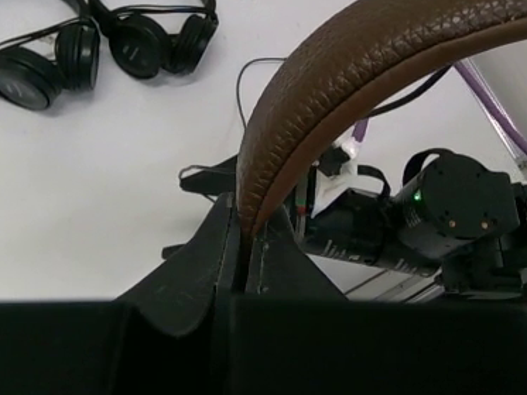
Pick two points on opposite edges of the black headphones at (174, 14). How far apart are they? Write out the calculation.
True size ≈ 13.1 cm
Opposite edges: (99, 23), (215, 10)
Size in pixels = √((215 - 99)² + (23 - 10)²) = 117 px
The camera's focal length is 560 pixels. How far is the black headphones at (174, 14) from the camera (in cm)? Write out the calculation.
Depth = focal length × true size / size in pixels = 560 × 13.1 / 117 = 62.7 cm
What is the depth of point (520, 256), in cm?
39.4
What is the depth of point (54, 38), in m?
0.56
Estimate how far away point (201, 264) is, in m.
0.10
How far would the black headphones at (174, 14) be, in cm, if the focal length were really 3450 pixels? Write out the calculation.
Depth = focal length × true size / size in pixels = 3450 × 13.1 / 117 = 386.3 cm
